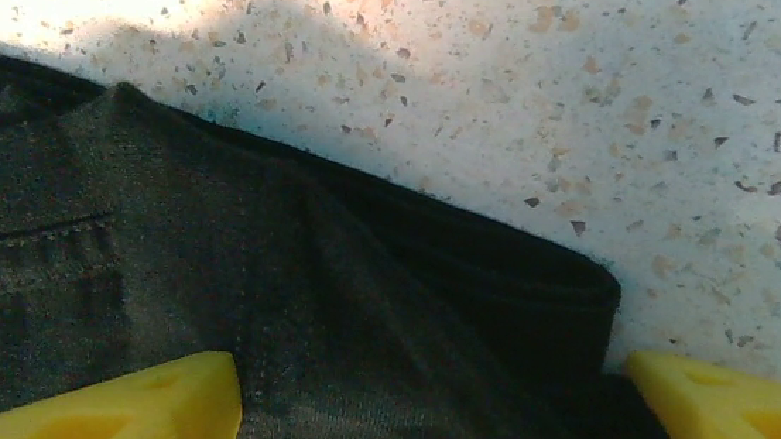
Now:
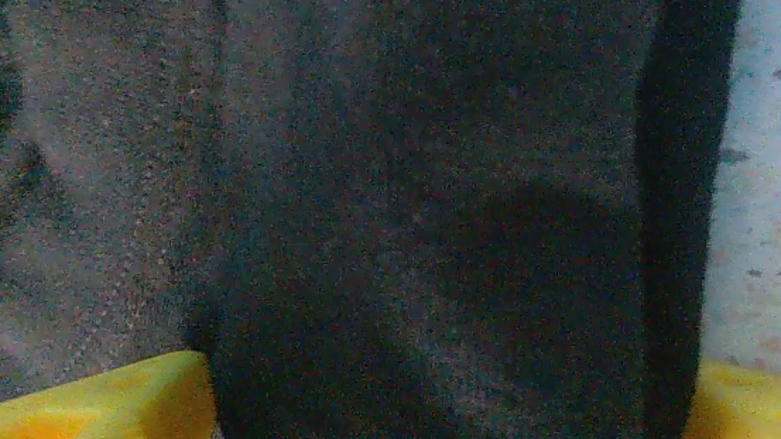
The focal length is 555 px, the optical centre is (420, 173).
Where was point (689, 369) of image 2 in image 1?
on the gripper
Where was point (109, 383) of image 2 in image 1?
on the gripper
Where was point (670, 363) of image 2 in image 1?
on the gripper
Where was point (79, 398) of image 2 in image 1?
on the gripper
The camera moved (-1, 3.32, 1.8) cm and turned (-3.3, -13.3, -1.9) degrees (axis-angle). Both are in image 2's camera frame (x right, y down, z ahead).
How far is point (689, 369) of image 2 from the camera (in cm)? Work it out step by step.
Match in image 1: it moves with the camera, so can't triangulate
Depth by eye ≈ 7.8 cm
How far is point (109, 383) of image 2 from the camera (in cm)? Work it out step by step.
Match in image 1: it moves with the camera, so can't triangulate
Depth by eye ≈ 7.8 cm
